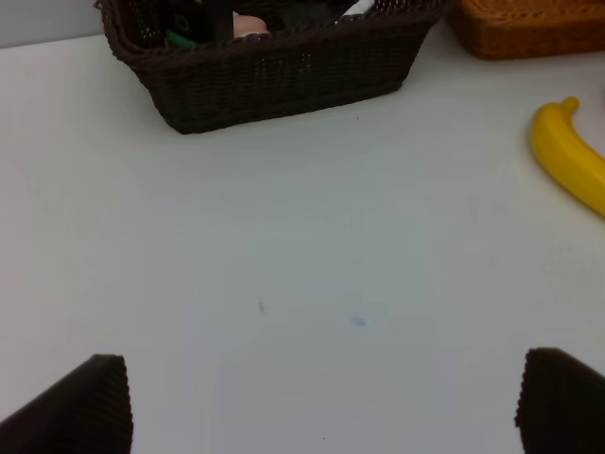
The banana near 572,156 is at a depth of 0.432 metres.
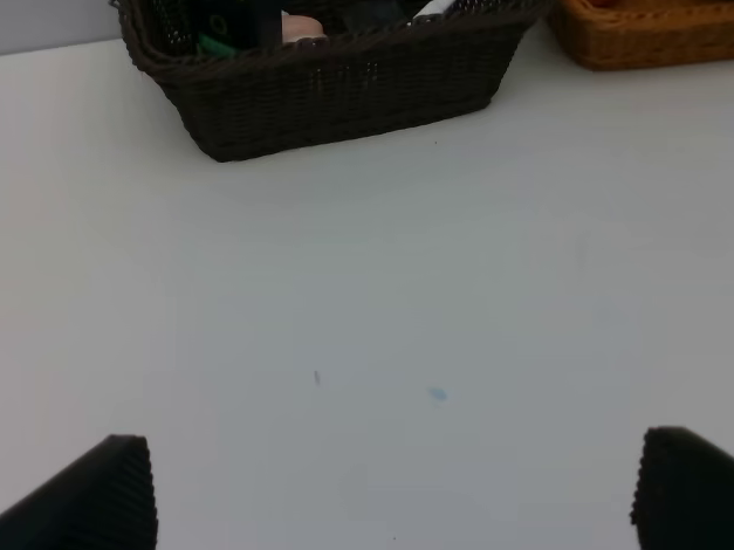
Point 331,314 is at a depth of 0.415 metres.
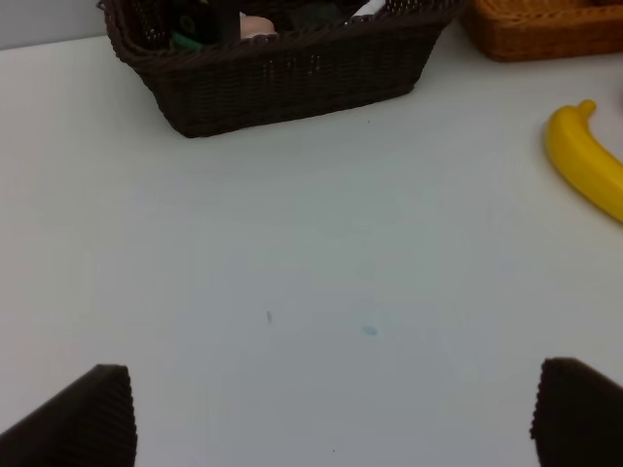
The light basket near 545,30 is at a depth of 0.528 metres.
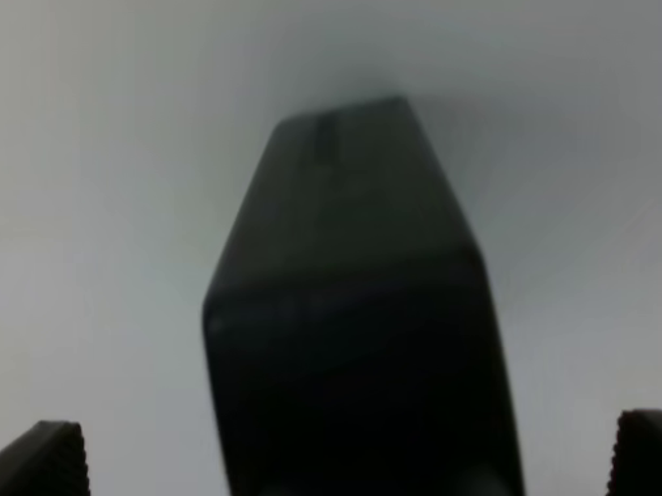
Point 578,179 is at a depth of 0.145 metres.
